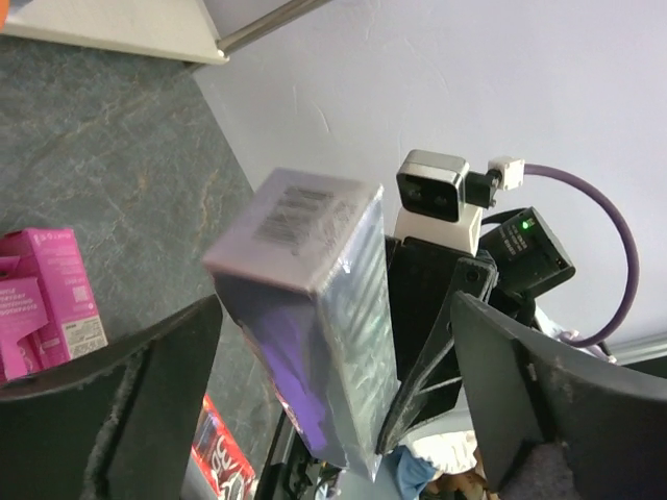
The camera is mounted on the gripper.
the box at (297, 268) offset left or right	Left by 9 millimetres.
